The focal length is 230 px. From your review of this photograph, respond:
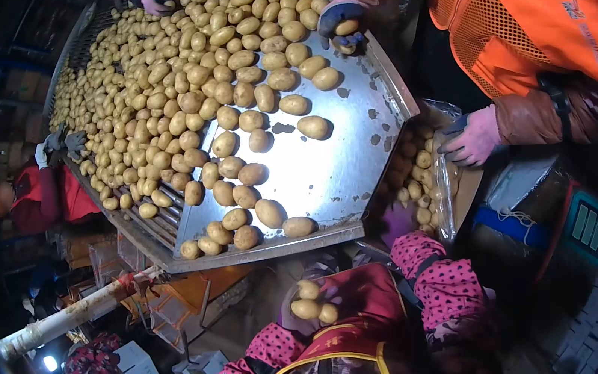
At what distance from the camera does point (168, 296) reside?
0.907 meters

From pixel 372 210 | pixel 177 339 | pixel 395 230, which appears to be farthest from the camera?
pixel 177 339

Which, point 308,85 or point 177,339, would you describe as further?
point 177,339

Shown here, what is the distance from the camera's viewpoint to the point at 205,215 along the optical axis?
1.877 feet

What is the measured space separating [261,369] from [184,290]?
64.1 cm

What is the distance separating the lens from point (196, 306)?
722 millimetres

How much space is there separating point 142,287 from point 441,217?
2.711ft

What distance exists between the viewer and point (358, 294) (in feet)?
1.953

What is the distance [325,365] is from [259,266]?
117.2 cm

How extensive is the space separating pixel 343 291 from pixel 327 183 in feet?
1.116

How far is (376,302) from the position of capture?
56.4 cm

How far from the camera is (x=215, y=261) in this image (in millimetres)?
523

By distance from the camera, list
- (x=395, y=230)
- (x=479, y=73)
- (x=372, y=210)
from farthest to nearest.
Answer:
(x=372, y=210) > (x=395, y=230) > (x=479, y=73)

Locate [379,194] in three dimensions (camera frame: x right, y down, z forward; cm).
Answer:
(23.1, 2.2, 63.7)

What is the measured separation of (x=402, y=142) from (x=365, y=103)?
0.237 meters

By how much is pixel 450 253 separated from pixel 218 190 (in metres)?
0.941

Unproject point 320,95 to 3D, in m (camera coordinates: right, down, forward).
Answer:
(0.046, -0.208, 0.497)

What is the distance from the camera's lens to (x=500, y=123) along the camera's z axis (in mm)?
293

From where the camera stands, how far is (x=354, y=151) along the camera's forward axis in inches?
19.26

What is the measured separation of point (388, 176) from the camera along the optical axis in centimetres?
62.8

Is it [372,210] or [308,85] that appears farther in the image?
[372,210]

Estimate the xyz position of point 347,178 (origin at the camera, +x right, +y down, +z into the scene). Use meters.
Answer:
(0.105, -0.018, 0.493)

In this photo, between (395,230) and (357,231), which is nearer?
(357,231)
